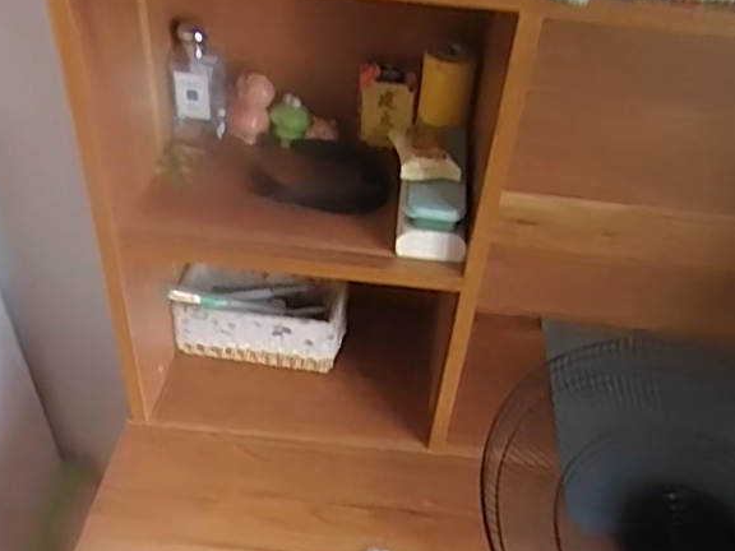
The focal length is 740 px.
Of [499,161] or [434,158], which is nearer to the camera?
[499,161]

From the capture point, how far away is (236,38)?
75.9 centimetres

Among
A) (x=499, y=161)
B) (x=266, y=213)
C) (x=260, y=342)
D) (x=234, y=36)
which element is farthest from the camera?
(x=260, y=342)

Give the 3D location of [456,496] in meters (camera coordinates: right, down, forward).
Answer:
(0.090, 0.225, 0.752)

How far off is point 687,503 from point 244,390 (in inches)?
18.95

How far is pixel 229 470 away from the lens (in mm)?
752

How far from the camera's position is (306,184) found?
0.705 m

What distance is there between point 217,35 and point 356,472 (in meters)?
0.469

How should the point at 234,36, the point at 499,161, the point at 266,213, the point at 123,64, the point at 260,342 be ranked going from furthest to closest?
the point at 260,342 > the point at 234,36 > the point at 266,213 > the point at 123,64 > the point at 499,161

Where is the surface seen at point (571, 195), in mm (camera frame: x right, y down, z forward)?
(232, -91, 841)

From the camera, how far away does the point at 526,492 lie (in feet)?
2.431

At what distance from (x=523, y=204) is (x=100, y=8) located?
1.629ft

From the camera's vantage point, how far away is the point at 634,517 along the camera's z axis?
0.750m

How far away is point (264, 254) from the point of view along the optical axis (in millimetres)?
649

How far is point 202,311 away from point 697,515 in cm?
55.7

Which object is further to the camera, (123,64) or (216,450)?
(216,450)

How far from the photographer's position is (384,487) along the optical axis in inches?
29.86

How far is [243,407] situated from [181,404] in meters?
0.065

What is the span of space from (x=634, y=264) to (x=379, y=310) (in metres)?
0.311

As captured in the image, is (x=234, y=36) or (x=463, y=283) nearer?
(x=463, y=283)

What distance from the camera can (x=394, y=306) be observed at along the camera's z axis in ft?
3.054

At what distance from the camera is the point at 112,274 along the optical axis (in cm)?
64.7

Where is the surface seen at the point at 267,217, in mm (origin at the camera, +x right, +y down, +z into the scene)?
(-90, -52, 673)
